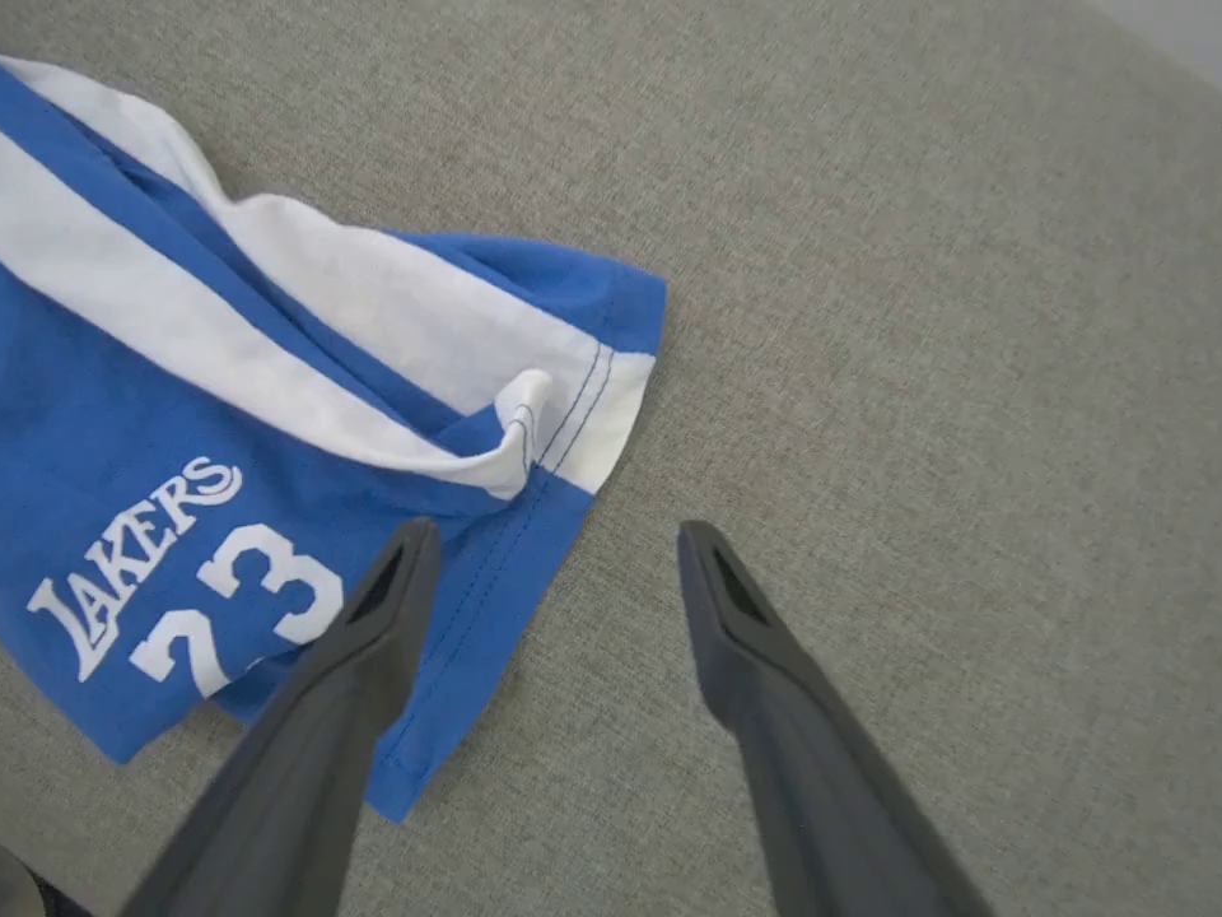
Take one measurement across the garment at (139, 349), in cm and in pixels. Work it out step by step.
Actual size ≈ 12.9 cm
Edge pixels: (23, 668), (207, 166)
Size in pixels = √((207 - 23)² + (668 - 166)²) = 535 px
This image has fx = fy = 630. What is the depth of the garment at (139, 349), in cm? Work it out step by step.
Distance = focal length × actual size / size in pixels = 630 × 12.9 / 535 = 15.2 cm
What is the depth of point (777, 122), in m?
0.21
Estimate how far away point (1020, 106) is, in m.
0.23
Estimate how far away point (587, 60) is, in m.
0.20
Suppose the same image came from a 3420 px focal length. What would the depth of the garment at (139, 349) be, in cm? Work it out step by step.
Distance = focal length × actual size / size in pixels = 3420 × 12.9 / 535 = 82.5 cm
